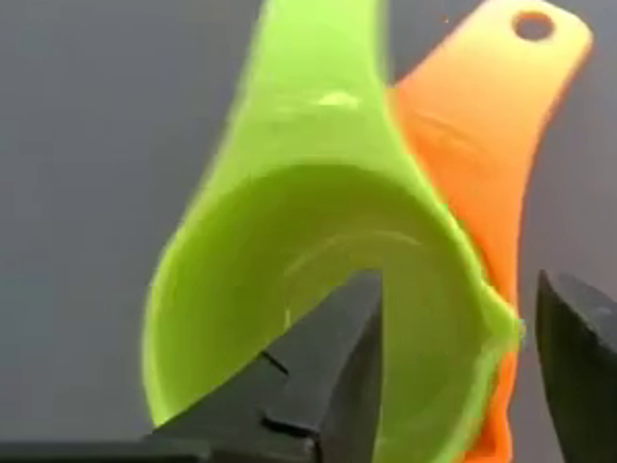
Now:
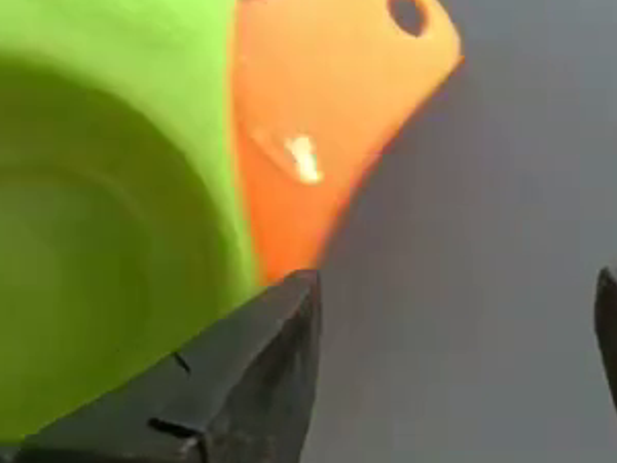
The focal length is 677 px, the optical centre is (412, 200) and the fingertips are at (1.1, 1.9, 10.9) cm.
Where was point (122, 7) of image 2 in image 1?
[318, 107]
